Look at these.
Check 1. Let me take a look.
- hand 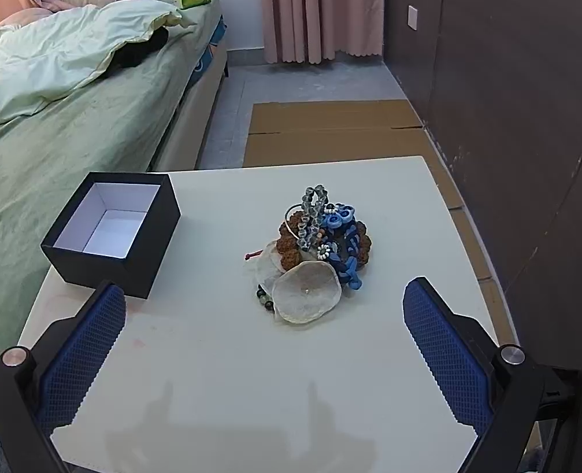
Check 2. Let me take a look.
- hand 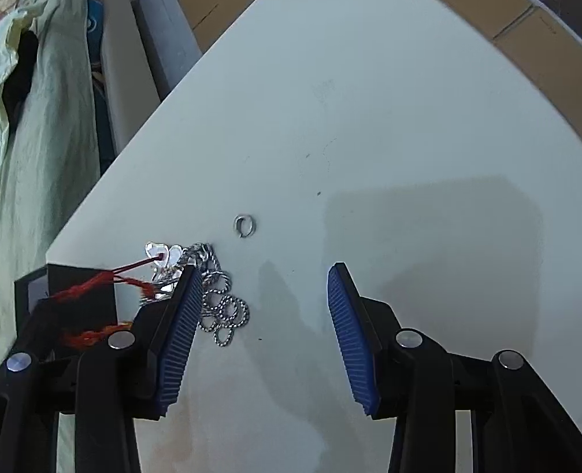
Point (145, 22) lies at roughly 116 centimeters from the camera.
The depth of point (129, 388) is 7 centimeters.
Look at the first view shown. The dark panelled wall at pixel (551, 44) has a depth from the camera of 49 centimeters.
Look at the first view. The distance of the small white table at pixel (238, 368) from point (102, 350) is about 20 centimeters.
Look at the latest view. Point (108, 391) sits 6 centimeters from the camera.
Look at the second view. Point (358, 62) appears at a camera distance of 17 centimeters.
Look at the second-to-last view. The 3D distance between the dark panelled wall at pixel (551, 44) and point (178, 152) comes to 91 centimeters.
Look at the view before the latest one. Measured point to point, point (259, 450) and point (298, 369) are 7 centimeters apart.
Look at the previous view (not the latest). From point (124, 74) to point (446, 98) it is 99 centimeters.
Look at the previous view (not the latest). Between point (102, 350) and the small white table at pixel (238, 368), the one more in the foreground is point (102, 350).
